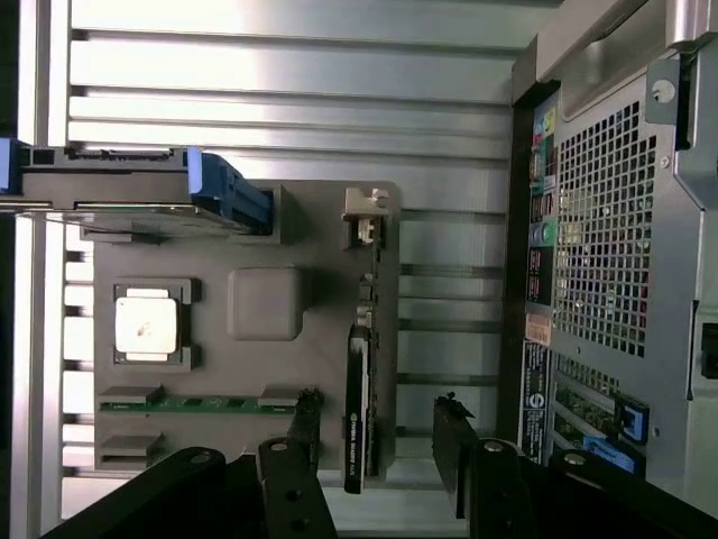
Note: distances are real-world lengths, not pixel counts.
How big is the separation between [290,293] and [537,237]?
18.9 centimetres

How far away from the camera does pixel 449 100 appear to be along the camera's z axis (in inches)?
12.53

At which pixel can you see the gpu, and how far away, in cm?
[358, 432], 24.3 cm

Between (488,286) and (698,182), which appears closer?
(698,182)

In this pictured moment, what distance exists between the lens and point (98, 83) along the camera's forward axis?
0.318 metres

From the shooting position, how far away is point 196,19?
316 mm

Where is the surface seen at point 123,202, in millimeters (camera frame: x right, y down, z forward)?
(-88, -27, 166)

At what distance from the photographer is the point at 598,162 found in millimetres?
224

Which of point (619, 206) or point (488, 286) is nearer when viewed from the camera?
point (619, 206)

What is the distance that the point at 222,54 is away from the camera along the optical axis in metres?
0.318

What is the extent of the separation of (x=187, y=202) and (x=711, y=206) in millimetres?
189

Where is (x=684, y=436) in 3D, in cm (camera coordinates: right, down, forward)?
(11.7, 5.8, 15.7)

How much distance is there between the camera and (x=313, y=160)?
1.052 feet

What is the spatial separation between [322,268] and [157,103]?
0.558 feet

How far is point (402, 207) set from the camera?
32.1cm

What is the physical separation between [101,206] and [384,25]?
0.804ft

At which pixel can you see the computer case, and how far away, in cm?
[606, 225], 21.3 cm

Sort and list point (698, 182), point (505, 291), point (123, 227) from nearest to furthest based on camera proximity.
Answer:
1. point (698, 182)
2. point (123, 227)
3. point (505, 291)

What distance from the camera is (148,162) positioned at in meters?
0.167
